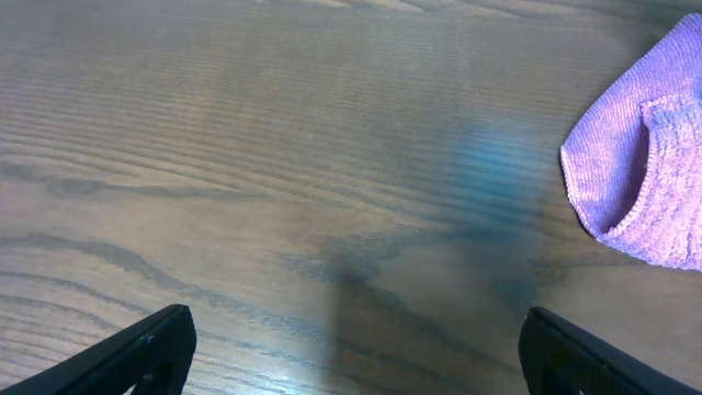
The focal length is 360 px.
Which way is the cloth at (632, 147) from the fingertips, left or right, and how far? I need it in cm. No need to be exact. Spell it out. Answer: right by seventeen centimetres
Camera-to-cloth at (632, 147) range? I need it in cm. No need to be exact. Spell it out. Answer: twenty-one centimetres
